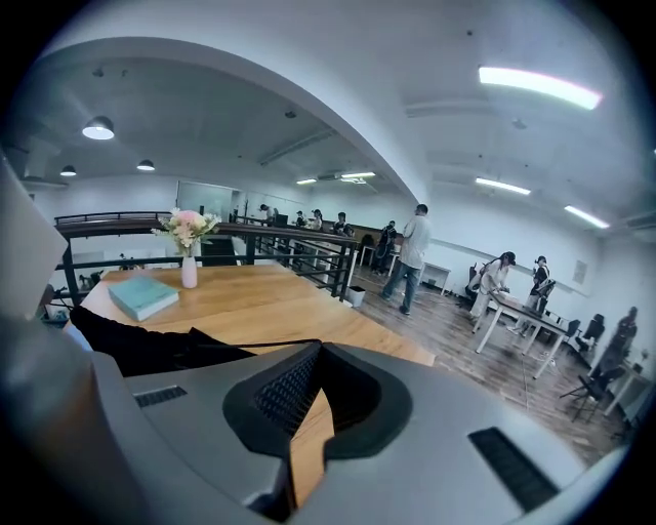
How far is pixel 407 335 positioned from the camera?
1.706 meters

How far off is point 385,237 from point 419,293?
181.1cm

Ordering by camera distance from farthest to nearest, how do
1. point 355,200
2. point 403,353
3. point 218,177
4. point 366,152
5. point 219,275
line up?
point 355,200 → point 218,177 → point 366,152 → point 219,275 → point 403,353

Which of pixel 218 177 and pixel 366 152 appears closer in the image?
pixel 366 152

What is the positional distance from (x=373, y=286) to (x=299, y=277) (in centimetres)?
271.2

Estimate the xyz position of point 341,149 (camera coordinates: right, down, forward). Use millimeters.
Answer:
(473, -3050, 3428)

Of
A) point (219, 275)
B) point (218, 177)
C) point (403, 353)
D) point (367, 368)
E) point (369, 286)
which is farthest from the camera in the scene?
point (218, 177)

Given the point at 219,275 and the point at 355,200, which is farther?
the point at 355,200

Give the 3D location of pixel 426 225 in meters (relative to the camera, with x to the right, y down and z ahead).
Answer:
(1.574, -0.638, 2.060)

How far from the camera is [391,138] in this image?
1.724 metres

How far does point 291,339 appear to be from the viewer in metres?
0.390

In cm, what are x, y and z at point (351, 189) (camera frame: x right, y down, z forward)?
(104.3, -295.2, 546.2)

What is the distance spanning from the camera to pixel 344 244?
6.015ft

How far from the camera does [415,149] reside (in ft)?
7.636

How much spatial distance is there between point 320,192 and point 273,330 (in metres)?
6.191

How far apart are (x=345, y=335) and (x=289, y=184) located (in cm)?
632.0

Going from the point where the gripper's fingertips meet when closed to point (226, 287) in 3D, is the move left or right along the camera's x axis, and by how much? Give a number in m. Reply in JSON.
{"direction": "left", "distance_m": 0.395}

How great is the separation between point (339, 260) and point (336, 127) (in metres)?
1.550

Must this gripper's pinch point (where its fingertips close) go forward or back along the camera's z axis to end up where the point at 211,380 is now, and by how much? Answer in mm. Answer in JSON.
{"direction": "back", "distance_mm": 55}

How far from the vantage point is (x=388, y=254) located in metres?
4.365

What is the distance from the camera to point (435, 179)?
11.439 ft

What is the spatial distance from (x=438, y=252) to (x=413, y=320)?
292.3 cm

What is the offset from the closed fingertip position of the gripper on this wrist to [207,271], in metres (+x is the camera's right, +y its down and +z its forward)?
(-0.574, -0.032, 0.564)

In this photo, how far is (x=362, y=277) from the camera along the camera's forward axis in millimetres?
3786

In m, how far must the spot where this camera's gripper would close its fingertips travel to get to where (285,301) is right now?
0.504

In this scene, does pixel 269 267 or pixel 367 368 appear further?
pixel 269 267

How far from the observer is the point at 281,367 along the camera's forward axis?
0.071 m
